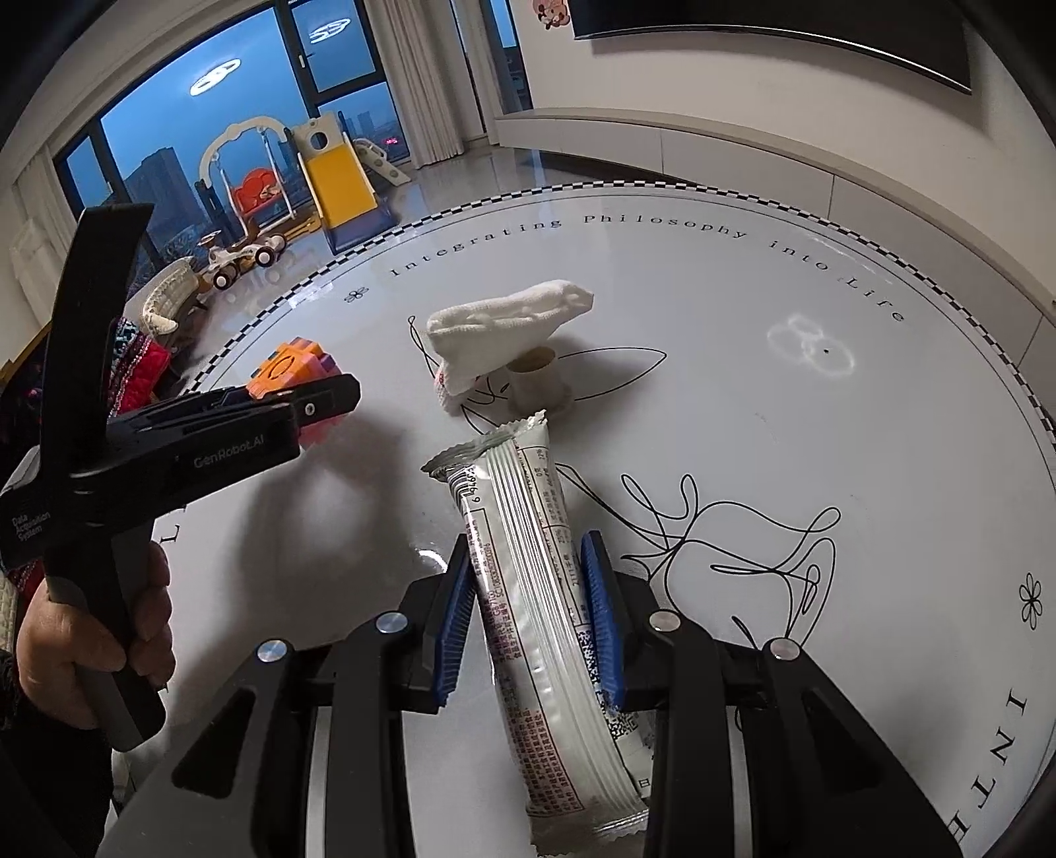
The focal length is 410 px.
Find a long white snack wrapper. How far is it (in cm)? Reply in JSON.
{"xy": [585, 758], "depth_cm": 7.3}
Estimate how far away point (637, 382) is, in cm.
19.2
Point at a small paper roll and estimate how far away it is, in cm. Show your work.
Pixel: (536, 389)
Opposite edges: (510, 395), (559, 374)
Span in the image = sqrt((559 - 510)**2 + (395 - 374)**2) = 53 px
Physical span ~ 2.3 cm
Depth = focal length * physical span / span in the image = 410 * 2.3 / 53 = 17.8 cm
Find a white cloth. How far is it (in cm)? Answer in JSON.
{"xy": [478, 338], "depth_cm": 14.3}
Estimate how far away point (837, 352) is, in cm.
18.2
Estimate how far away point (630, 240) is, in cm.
29.0
